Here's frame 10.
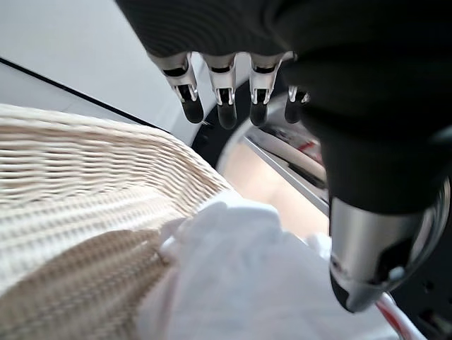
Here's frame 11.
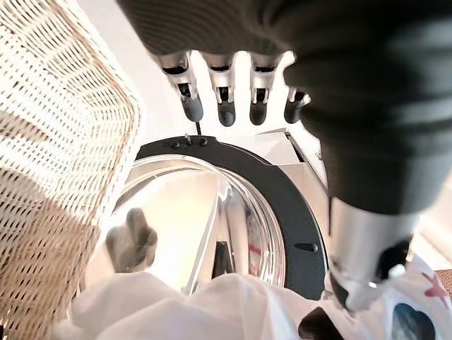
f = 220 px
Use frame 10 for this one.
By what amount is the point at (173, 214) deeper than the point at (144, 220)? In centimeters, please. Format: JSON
{"value_cm": 3.5}
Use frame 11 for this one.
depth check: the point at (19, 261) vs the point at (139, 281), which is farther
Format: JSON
{"value": "point at (19, 261)"}
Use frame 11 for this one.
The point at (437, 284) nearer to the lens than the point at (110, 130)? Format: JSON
{"value": true}
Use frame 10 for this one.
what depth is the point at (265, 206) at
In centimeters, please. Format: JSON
{"value_cm": 20.8}
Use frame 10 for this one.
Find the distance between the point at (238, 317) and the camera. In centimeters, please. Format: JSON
{"value_cm": 14.7}
